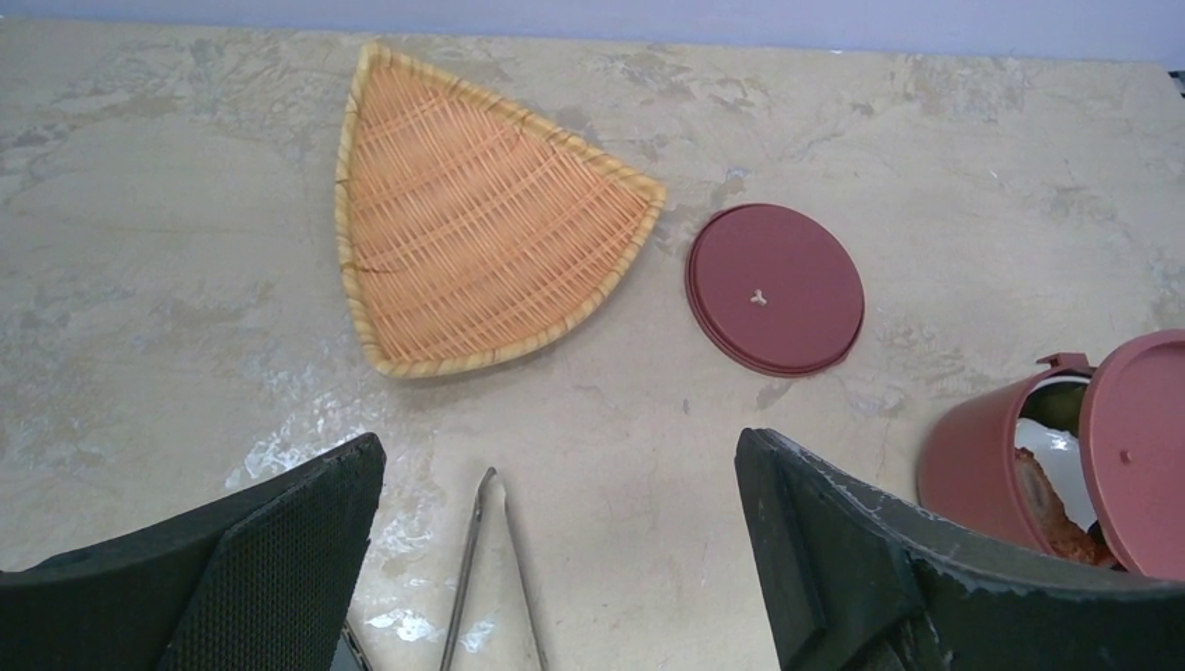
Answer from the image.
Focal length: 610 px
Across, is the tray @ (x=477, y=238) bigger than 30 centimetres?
no
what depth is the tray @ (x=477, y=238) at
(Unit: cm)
about 43.1 centimetres
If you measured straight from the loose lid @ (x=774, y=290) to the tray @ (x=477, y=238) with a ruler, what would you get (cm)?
about 22.3 centimetres
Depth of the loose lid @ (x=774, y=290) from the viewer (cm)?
about 45.4 centimetres
